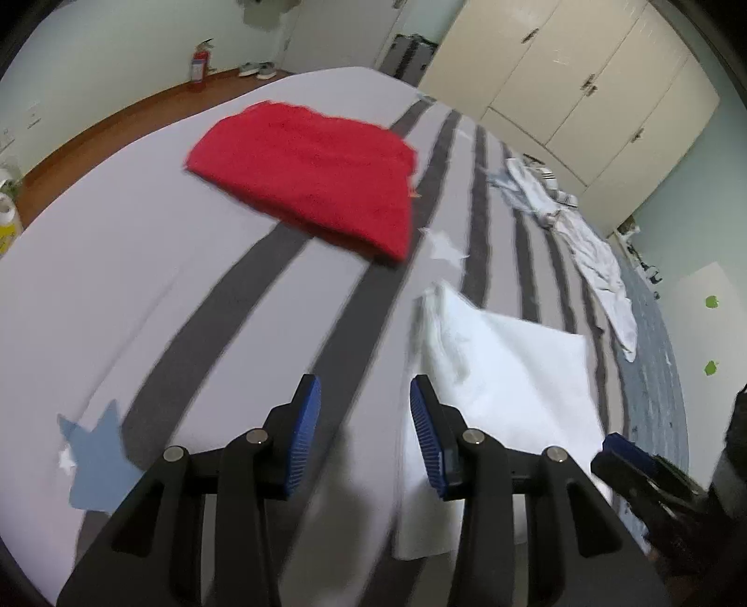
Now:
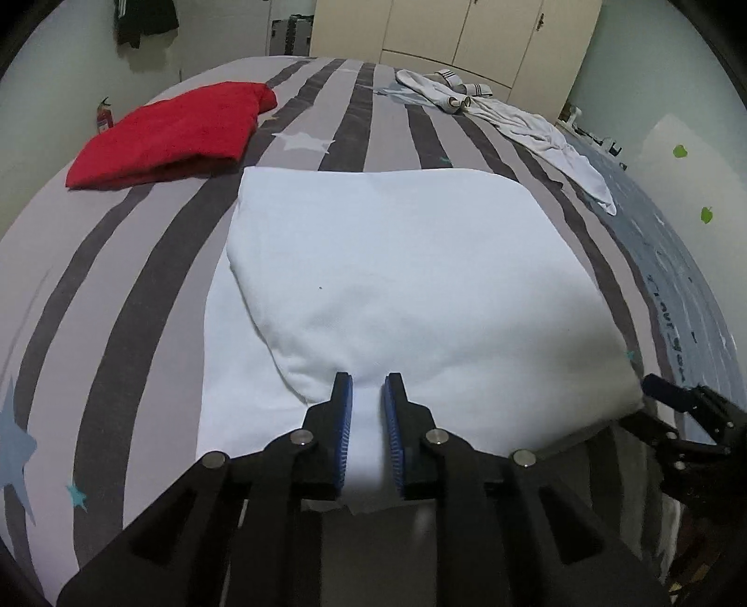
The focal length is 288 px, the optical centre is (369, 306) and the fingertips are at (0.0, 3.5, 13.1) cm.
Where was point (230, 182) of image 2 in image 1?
[390, 279]
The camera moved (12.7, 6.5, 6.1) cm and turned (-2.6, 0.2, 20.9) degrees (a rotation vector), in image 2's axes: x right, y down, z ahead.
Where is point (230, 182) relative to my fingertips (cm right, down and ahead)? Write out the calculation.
Same point in image 1: (390, 279)
Lens distortion: too large to triangulate
Depth ~ 20.9 cm
Right of the camera ~ -11.8 cm
Down from the camera ~ -10.6 cm
From the fingertips = (right, down, depth) - fingertips = (-11.8, -10.6, 20.9) - (0.0, 3.5, 13.1) = (-11.8, -14.1, 7.8) cm
If I closed now, would that point be between the fingertips? no
